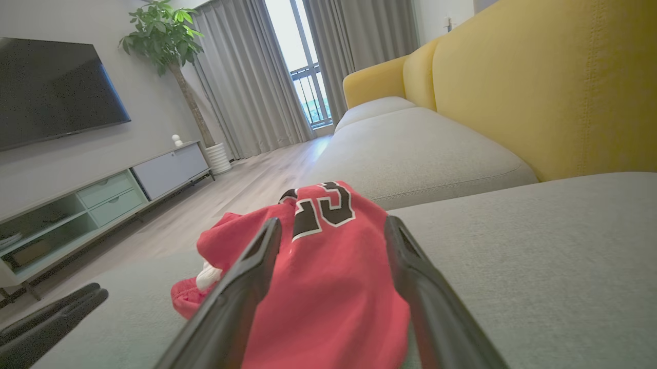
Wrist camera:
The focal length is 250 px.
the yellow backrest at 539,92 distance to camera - 0.47 m
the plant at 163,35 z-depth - 2.59 m
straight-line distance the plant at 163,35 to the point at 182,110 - 0.83 m
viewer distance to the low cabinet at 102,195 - 1.79 m
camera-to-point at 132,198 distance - 2.01 m
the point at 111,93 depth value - 2.23 m
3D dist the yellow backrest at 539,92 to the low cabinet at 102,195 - 2.45 m
